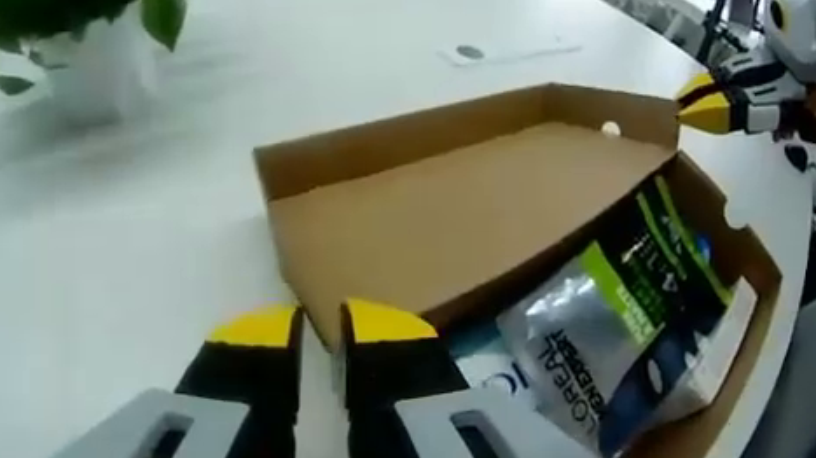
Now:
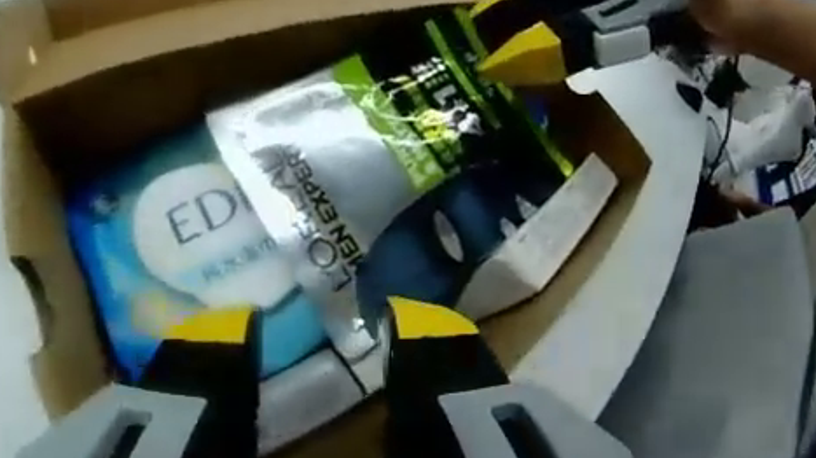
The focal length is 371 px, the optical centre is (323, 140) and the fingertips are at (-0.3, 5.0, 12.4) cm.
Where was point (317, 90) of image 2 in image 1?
[570, 279]
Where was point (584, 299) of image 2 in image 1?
[739, 405]
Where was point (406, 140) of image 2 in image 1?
[633, 308]
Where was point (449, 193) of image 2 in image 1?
[658, 344]
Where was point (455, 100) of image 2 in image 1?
[658, 263]
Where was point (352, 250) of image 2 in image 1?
[598, 403]
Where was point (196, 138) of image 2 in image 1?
[477, 330]
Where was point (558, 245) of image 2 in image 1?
[721, 364]
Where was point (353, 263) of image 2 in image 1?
[598, 412]
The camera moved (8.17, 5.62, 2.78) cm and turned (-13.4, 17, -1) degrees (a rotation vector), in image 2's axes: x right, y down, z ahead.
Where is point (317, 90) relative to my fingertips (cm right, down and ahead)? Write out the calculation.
Same point in image 1: (570, 279)
Lens distortion: too large to triangulate
Estimated depth ≈ 17.1 cm
Right of the camera = (x - centre x) × depth / focal length = (317 - 323) × 17.1 / 371 = -0.3 cm
Down from the camera = (y - centre y) × depth / focal length = (90 - 140) × 17.1 / 371 = -2.3 cm
Offset = (right, down, depth) - fingertips = (-0.3, -2.3, 17.1) - (-0.3, 5.0, 12.4) = (0.0, -7.3, 4.7) cm
If I closed now, would that point be between the fingertips? no
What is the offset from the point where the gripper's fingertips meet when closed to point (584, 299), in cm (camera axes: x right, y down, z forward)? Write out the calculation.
Same point in image 1: (739, 405)
Lens distortion: too large to triangulate
Estimated depth ≈ 19.4 cm
Right of the camera ≈ 18.4 cm
Down from the camera ≈ 11.2 cm
Offset = (right, down, depth) - fingertips = (18.4, 11.2, 19.4) - (-0.3, 5.0, 12.4) = (18.7, 6.2, 7.0) cm
If I closed now, would that point be between the fingertips? no
